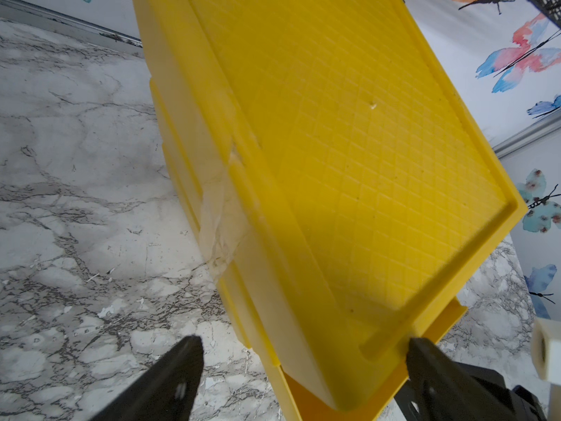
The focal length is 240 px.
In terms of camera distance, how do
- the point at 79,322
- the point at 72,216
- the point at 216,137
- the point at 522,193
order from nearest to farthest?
the point at 216,137 < the point at 79,322 < the point at 72,216 < the point at 522,193

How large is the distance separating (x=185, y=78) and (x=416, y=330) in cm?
13.0

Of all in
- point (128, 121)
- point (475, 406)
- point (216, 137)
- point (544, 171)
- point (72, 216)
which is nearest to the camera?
point (475, 406)

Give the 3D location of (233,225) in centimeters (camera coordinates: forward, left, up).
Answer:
(10.6, 2.0, -0.6)

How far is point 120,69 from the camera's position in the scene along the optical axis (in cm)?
33.5

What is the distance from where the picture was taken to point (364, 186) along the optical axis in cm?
10.8

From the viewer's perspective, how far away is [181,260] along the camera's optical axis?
0.281 meters

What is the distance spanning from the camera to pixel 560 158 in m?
0.469

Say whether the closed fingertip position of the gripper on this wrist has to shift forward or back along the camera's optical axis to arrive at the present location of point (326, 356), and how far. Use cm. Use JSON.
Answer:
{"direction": "back", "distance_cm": 1.9}

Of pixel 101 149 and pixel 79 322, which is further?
pixel 101 149

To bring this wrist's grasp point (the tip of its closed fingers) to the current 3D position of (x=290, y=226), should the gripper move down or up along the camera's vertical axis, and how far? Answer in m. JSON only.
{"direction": "up", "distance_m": 0.047}

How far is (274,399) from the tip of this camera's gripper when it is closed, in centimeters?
22.6

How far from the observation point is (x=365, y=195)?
0.350 feet

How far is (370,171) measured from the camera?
0.112 meters

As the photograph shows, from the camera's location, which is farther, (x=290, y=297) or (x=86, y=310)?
(x=86, y=310)

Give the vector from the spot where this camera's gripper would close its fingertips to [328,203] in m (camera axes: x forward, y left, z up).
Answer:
(0.005, -0.011, 0.055)

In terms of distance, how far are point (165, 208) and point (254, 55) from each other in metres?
0.230

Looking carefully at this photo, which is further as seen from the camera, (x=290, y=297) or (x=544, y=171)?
(x=544, y=171)

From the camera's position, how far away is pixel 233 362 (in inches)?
10.42

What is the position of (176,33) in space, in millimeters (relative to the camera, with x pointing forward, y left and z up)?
(97, 39, 64)

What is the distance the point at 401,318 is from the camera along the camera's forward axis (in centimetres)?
9.2

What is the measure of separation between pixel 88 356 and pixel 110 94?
278 millimetres

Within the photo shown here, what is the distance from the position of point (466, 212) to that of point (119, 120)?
1.214 ft

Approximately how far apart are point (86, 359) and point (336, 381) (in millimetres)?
262

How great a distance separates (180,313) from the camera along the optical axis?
265mm

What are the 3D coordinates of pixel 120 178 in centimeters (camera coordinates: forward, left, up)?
(29.1, 18.1, 3.5)

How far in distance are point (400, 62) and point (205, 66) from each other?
123 mm
